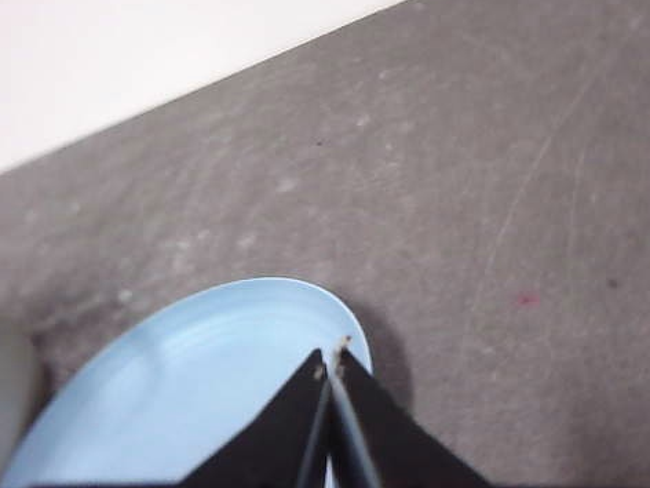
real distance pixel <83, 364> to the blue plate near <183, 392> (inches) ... 4.2
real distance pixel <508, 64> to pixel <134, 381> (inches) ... 13.7
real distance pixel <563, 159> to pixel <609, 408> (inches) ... 6.6
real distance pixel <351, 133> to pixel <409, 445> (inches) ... 16.8
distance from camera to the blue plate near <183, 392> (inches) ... 13.3
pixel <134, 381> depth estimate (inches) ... 13.9
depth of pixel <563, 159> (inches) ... 13.8
